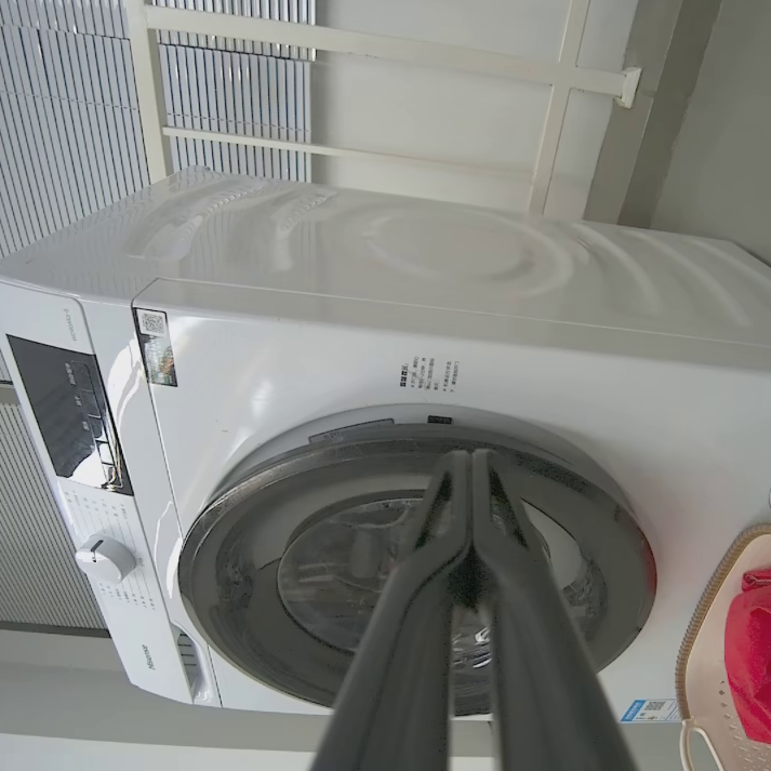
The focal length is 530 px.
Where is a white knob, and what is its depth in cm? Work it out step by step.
Position in the image: (106, 561)
Endpoints: (87, 540), (124, 577)
Apparent size = √((124 − 87)² + (577 − 540)²) = 52 px
Physical size ≈ 5.1 cm
Distance from the camera = focal length × physical size / apparent size = 530 × 5.1 / 52 = 52.0 cm
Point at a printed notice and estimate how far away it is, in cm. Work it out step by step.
Position in the image: (428, 374)
Endpoints: (400, 370), (459, 377)
Apparent size = √((459 − 400)² + (377 − 370)²) = 59 px
Physical size ≈ 4.8 cm
Distance from the camera = focal length × physical size / apparent size = 530 × 4.8 / 59 = 43.1 cm
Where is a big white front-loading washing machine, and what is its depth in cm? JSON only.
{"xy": [275, 336], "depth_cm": 41.0}
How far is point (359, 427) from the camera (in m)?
0.44
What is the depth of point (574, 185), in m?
1.31
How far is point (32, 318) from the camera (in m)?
0.41
